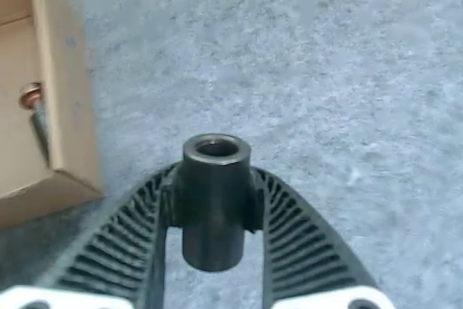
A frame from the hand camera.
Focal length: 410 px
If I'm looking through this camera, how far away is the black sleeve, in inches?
4.4 inches
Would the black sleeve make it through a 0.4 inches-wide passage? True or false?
false
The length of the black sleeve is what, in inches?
1.5 inches
